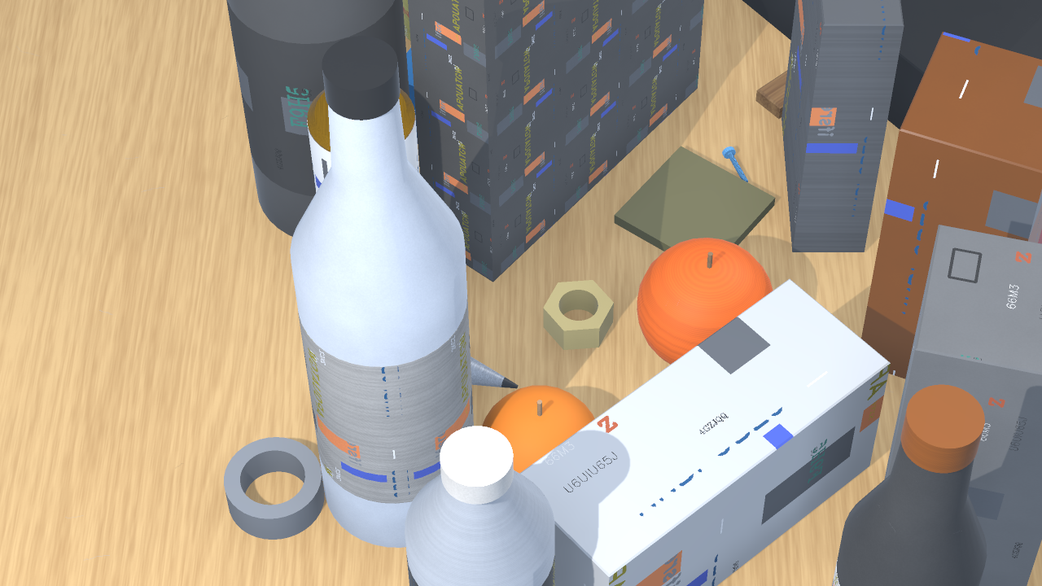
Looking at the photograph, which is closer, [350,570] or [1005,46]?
[350,570]

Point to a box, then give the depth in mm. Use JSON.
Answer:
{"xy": [956, 177], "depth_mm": 1024}

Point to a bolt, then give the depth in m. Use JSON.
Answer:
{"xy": [730, 155], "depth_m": 1.242}

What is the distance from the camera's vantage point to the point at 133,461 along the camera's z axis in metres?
1.126

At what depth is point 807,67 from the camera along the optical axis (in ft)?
3.726

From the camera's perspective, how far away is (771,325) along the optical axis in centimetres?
106.3

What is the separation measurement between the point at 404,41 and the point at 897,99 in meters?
0.289

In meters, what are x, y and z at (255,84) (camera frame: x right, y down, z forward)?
(-0.135, -0.106, 1.130)

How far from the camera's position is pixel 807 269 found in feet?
3.929

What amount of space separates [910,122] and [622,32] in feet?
0.654

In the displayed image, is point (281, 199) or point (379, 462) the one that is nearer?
point (379, 462)

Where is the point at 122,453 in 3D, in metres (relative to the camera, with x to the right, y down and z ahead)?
(-0.202, 0.081, 1.129)

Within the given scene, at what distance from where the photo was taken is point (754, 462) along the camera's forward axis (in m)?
1.015

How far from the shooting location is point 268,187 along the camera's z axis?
3.926ft

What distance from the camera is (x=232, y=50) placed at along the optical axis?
1303 mm

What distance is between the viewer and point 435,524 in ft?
3.052

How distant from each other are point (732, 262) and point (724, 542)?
0.151m

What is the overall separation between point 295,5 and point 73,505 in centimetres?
27.3
